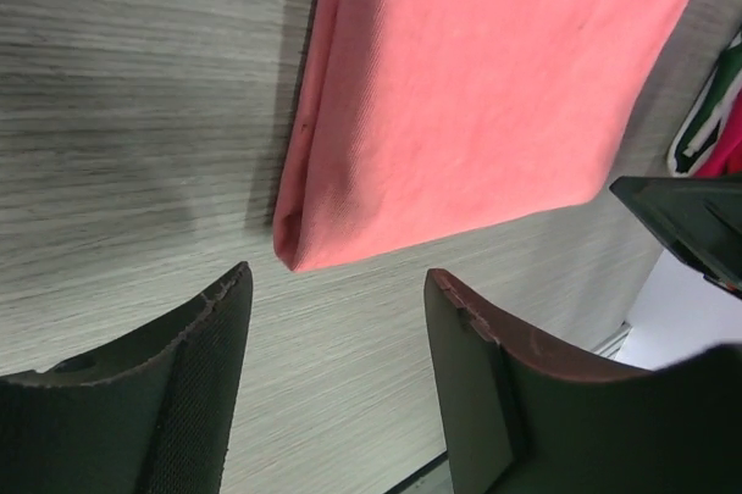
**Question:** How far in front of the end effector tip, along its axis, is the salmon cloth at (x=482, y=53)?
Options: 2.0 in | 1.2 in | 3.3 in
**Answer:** 3.3 in

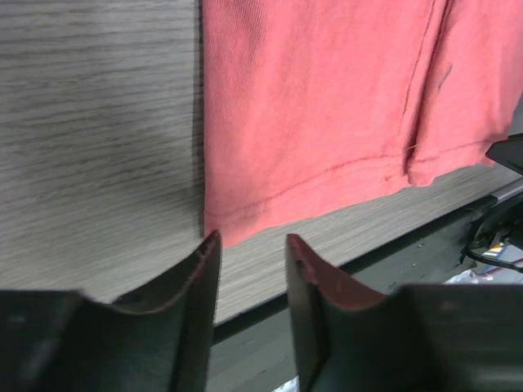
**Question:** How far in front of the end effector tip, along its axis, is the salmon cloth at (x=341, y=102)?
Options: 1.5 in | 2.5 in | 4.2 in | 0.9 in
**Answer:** 2.5 in

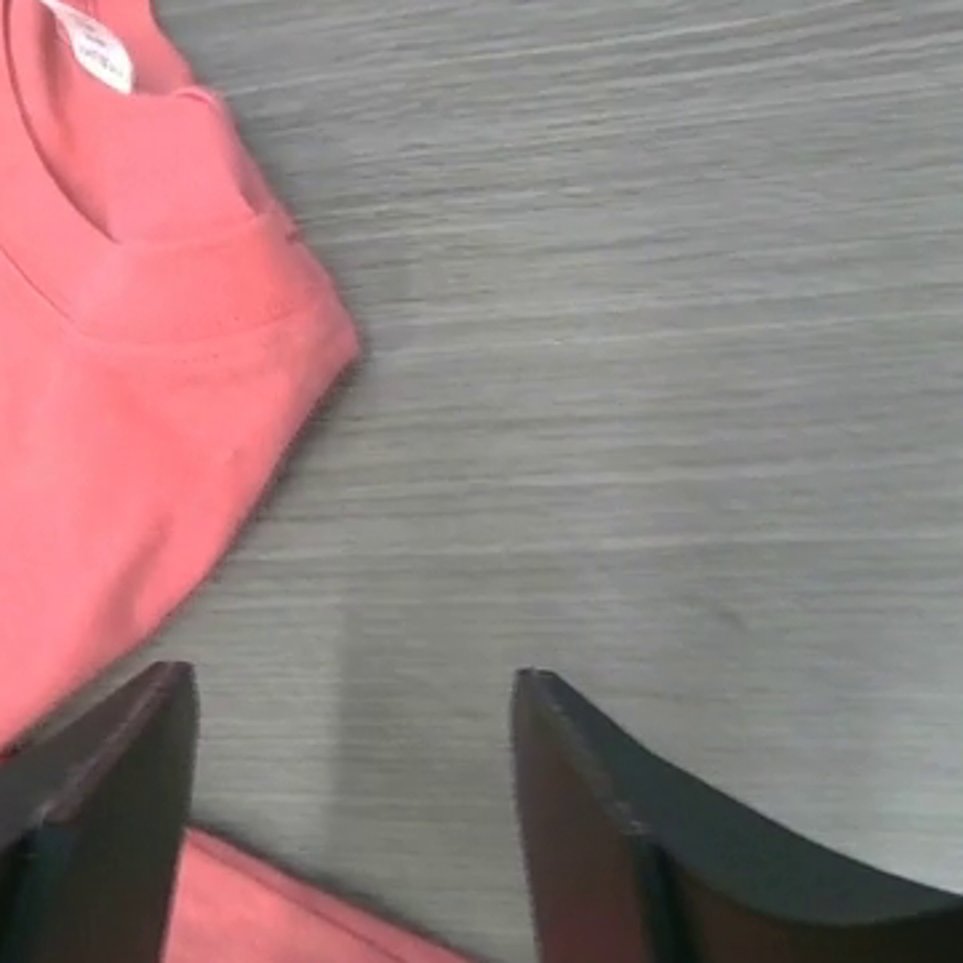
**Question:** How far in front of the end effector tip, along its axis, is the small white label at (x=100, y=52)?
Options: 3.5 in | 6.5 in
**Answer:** 6.5 in

